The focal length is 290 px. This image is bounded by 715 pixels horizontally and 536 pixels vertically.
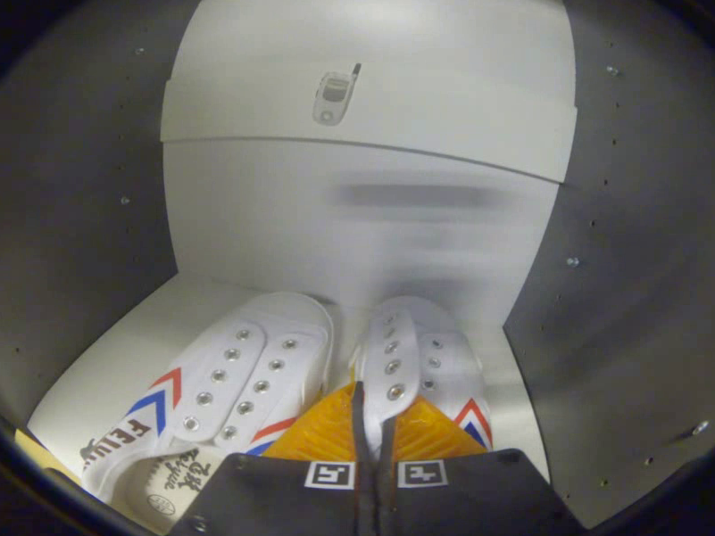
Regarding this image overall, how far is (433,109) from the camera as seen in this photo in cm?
16.2

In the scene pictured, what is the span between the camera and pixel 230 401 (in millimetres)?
119

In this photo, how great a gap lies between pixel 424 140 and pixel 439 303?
151 millimetres

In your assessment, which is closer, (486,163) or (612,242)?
(612,242)

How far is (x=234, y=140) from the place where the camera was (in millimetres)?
196

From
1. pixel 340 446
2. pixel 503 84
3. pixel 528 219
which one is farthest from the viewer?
pixel 528 219

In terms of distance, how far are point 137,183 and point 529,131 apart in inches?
12.54

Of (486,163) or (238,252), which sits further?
(238,252)

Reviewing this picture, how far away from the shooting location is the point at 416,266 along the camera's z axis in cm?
22.6

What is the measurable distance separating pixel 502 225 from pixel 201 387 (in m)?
0.226

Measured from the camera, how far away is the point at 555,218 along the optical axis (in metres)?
0.170

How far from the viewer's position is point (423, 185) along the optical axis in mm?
192

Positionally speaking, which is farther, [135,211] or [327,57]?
[135,211]

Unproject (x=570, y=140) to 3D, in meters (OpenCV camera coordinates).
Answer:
(0.147, -0.103, 0.145)

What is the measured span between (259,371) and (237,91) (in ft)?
0.739

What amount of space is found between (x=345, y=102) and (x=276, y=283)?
0.184 meters

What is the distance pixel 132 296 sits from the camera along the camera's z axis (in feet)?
0.708

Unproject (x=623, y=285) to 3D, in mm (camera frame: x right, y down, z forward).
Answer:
(123, 10, 94)

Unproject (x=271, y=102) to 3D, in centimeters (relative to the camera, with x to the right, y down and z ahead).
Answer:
(-6.5, -13.9, 17.6)

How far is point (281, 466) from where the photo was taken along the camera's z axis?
6.5cm

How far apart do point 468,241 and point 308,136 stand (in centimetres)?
14.7

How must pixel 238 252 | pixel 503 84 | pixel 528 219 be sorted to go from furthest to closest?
pixel 238 252 > pixel 528 219 > pixel 503 84

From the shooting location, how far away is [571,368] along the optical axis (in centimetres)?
12.1
